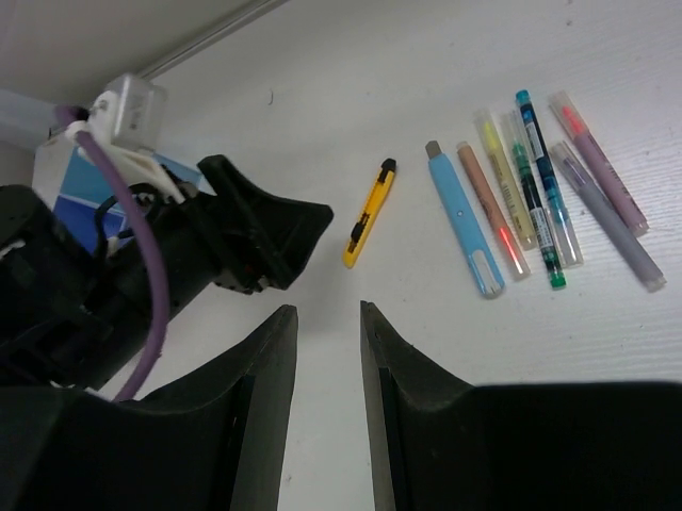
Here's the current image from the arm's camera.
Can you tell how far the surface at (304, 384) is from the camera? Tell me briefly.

I'd estimate 38.4 cm.

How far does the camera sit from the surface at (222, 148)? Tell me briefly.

The surface at (222, 148) sits about 49.9 cm away.

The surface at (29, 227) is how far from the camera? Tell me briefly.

18.6 cm or so.

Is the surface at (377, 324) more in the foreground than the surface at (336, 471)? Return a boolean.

true

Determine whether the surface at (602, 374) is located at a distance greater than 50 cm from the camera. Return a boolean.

false

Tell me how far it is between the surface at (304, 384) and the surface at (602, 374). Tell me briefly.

roughly 23.7 cm

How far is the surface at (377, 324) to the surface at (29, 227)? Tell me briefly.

That's roughly 16.7 cm.

